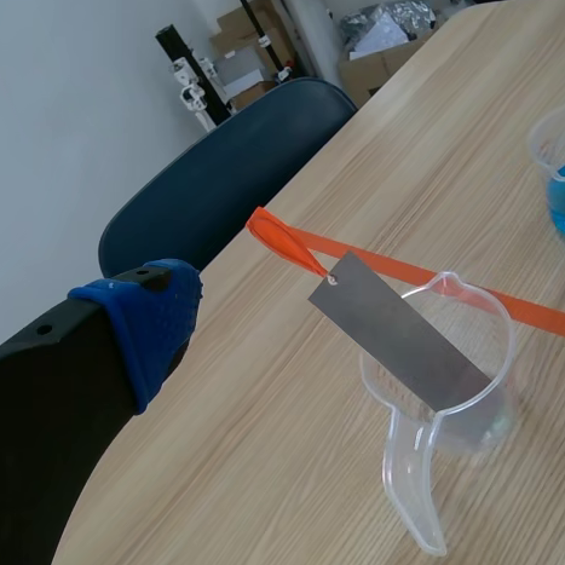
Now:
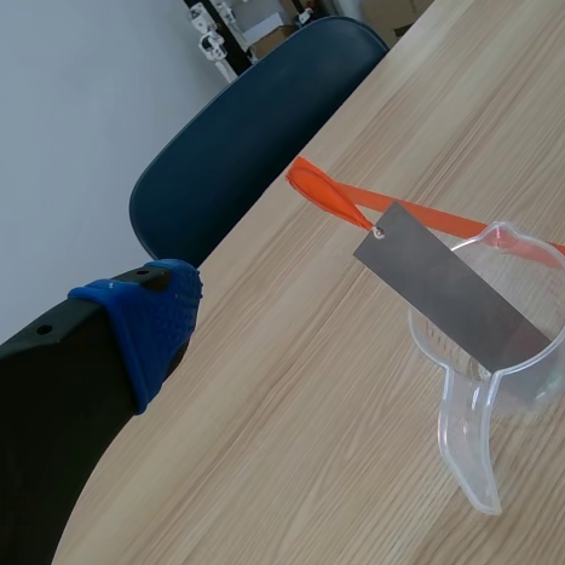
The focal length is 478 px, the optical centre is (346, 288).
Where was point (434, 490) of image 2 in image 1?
[385, 533]
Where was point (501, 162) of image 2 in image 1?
[456, 217]
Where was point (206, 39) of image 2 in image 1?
[187, 91]
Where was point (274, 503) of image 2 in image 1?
[225, 549]
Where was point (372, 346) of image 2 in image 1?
[329, 389]
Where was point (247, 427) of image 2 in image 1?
[203, 470]
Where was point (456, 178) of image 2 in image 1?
[415, 230]
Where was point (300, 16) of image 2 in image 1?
[279, 73]
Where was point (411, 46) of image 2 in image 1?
[378, 108]
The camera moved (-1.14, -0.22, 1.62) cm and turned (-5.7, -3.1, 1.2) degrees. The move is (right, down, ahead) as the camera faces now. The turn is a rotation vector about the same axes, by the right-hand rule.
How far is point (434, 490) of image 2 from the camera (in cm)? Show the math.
Same point in image 1: (385, 533)
Lens distortion: small
With the camera's turn undone = (385, 533) rotated by (5.7, 3.1, -1.2) degrees = (413, 476)
Disparity in x = 413 - 434 = -21 px
Pixels from centre = 413 - 346 = 67 px
Depth = (focal length * move right - pixels from centre * move ahead) / disparity = (478 * (-1.14) - 67 * 1.62) / (-21) = (-544.92 - 108.54) / (-21) = -653.46 / (-21) = 31.1 cm
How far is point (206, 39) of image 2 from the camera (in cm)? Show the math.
Same point in image 1: (187, 91)
Lens distortion: small
With the camera's turn undone = (187, 91) rotated by (5.7, 3.1, -1.2) degrees = (204, 40)
Disparity in x = 204 - 206 = -2 px, too small to triangulate
Depth by eye ≈ 164.6 cm
